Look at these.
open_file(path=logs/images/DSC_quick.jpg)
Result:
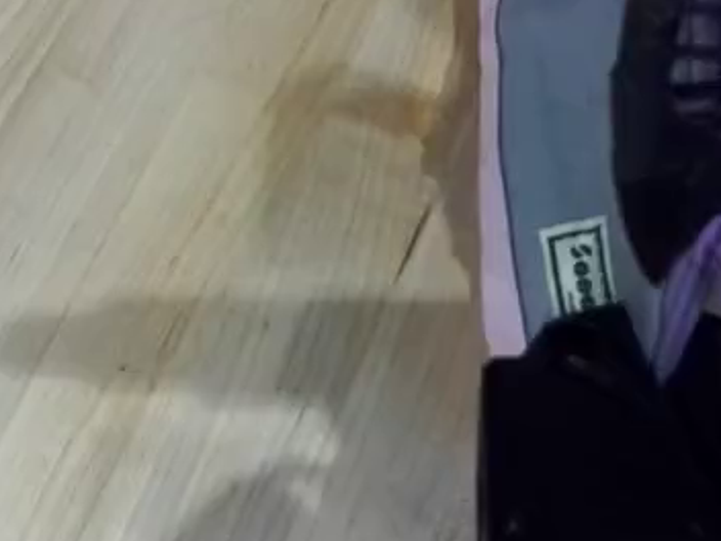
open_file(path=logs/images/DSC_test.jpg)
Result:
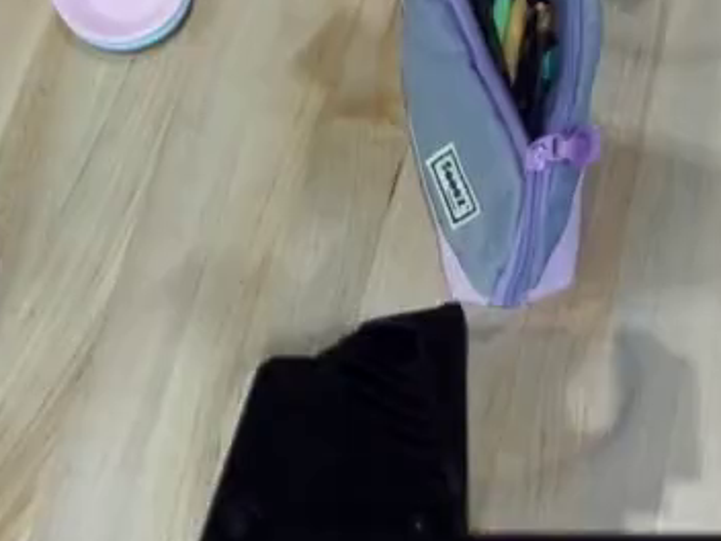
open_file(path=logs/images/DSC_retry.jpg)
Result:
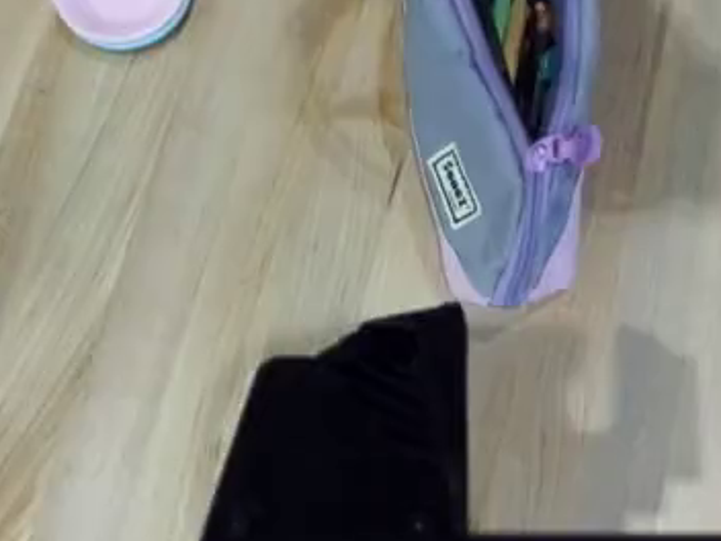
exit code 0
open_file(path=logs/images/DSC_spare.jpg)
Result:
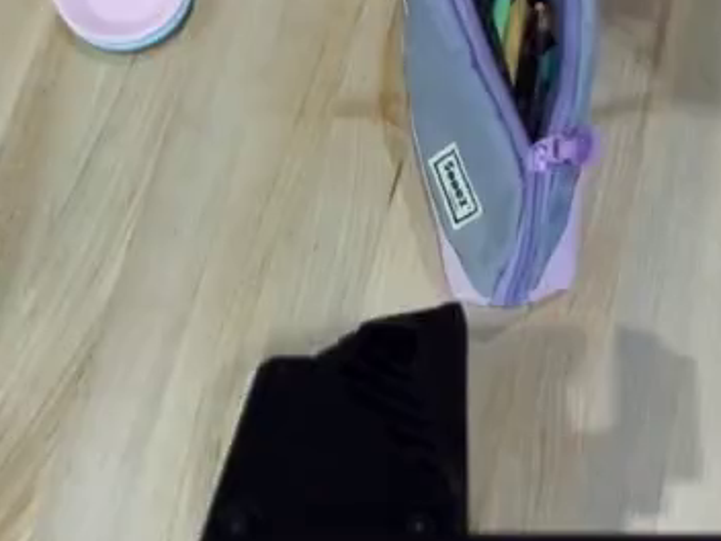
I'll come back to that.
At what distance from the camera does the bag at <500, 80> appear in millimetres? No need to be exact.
About 340 mm

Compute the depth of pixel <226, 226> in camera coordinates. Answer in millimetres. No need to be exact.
About 441 mm

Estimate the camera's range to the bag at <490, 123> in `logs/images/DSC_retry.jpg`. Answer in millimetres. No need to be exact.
About 341 mm

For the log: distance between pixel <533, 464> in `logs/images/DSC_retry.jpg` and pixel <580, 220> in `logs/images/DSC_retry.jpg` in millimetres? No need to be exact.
About 139 mm

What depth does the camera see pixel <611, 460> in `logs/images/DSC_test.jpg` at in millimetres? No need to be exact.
About 390 mm

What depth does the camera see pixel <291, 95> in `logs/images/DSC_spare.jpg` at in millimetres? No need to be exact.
About 452 mm

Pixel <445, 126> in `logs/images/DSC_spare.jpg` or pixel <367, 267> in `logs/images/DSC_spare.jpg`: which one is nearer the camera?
Pixel <445, 126> in `logs/images/DSC_spare.jpg`

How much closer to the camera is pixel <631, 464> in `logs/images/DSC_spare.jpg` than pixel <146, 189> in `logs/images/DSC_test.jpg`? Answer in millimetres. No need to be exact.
63 mm

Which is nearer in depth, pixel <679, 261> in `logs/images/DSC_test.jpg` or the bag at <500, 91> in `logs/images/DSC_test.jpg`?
The bag at <500, 91> in `logs/images/DSC_test.jpg`

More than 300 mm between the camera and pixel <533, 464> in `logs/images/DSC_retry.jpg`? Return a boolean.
True

